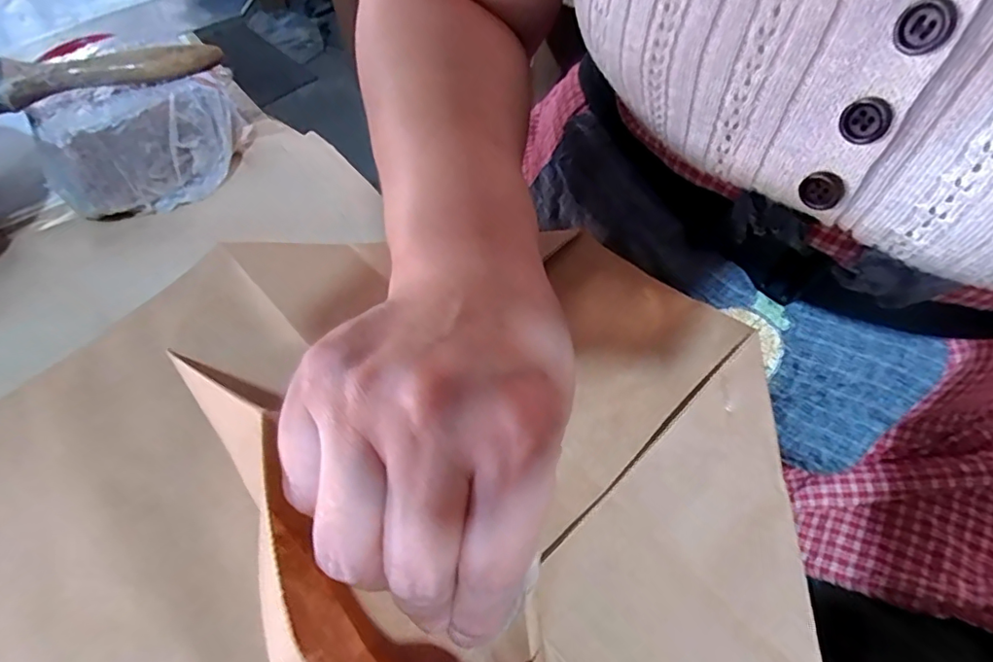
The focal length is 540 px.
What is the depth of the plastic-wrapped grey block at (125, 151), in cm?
36.0
